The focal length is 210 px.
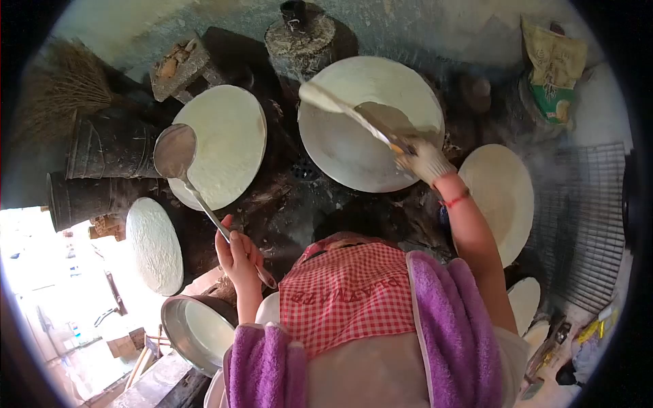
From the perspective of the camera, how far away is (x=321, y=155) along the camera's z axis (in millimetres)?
497

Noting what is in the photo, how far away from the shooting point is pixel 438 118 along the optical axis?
17.83 inches

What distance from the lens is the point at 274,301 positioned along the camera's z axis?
259mm

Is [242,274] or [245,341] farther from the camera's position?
[242,274]

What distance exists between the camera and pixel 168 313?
75.4 cm

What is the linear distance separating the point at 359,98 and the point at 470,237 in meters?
0.40

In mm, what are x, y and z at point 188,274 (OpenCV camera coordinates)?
(-475, 261, 610)

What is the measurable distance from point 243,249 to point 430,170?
1.174 ft

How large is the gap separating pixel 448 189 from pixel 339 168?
0.836ft

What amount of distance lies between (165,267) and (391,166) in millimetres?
784

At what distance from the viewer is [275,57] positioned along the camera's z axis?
24.68 inches

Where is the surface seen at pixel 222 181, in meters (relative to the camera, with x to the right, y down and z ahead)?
(-0.265, -0.055, 0.522)

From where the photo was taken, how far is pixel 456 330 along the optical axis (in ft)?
0.47

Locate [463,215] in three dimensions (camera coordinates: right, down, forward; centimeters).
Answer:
(25.2, 2.4, 30.5)

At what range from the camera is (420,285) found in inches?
8.65

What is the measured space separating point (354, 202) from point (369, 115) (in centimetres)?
90.6

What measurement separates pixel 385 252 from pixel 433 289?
139 millimetres

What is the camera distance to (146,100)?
1.09 metres

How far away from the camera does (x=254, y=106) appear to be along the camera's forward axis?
506mm
